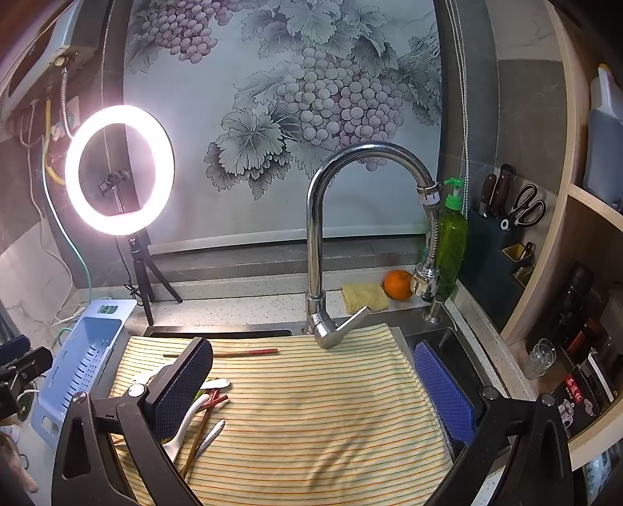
What's the z-distance of the bare cloth at (x=311, y=389) from the camera? -> 324 mm.
Which is nearer in depth, the sponge at (x=364, y=297) or the chrome faucet at (x=315, y=253)? -> The chrome faucet.
Check: the knife block at (x=498, y=217) nearer than 800 mm to camera? True or false? -> True.
Estimate the real-world distance between the bare cloth at (x=311, y=389) and the spot at pixel (x=498, y=351). -> 361 mm.
How far away does the green soap bottle at (x=452, y=242) sit from the point where this was shot? -> 435 mm.
Depth of the spot at pixel (x=422, y=146) from the viewer? -> 468 mm.
Compare the spot at pixel (x=444, y=329) with the spot at pixel (x=253, y=270): which one is closer to the camera? -> The spot at pixel (x=444, y=329).
Please tell me the depth of the spot at pixel (x=498, y=351) as seen from the camera. -> 345 mm.
